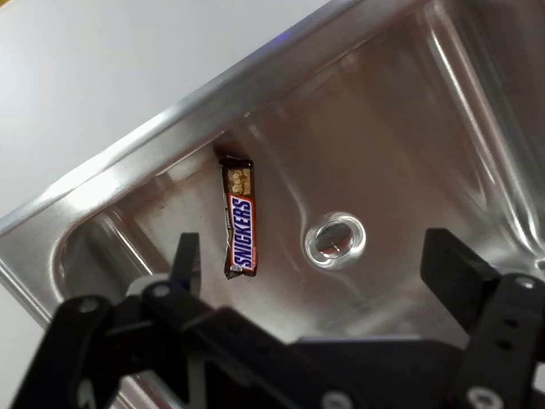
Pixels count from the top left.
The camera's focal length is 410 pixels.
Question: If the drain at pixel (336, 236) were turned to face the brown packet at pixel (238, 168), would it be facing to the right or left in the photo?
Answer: left

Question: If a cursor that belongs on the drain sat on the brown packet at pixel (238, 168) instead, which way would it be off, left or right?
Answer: left

